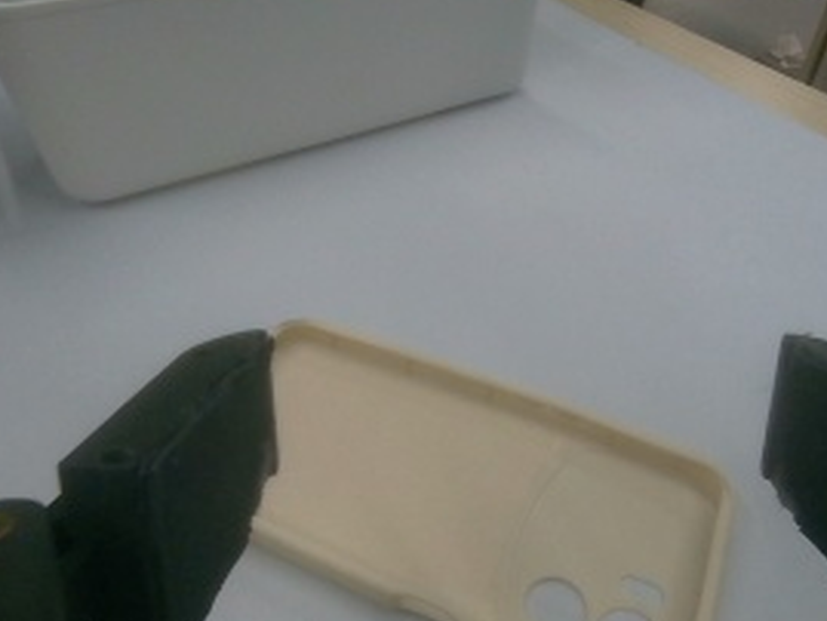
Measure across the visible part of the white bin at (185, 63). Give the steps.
Real span ≈ 25.7 cm
Opposite edges: (1, 76), (521, 76)
Apparent span = 521 − 1 = 520 px
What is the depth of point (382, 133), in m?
0.37
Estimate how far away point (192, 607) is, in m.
0.07
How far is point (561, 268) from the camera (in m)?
0.29
